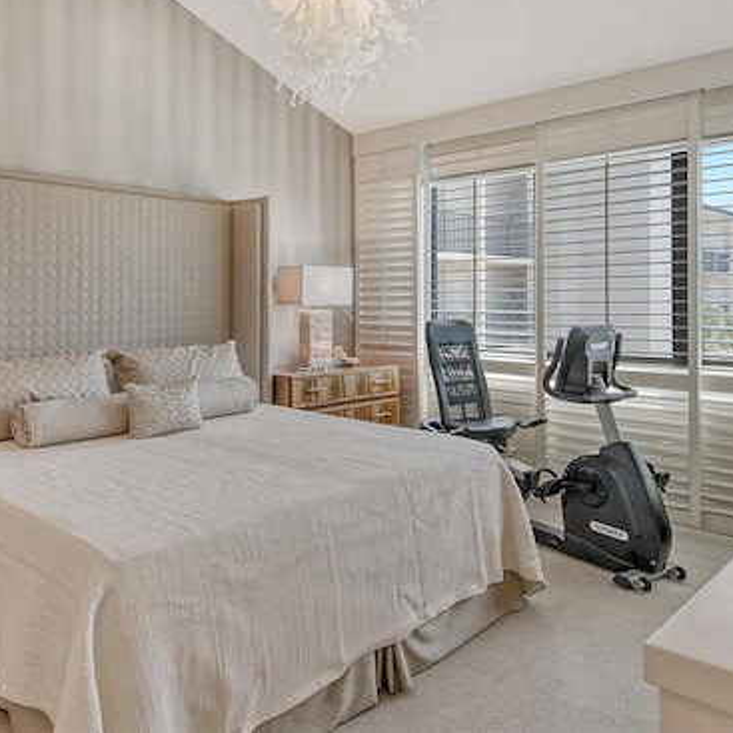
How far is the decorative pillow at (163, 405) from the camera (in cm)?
321.3
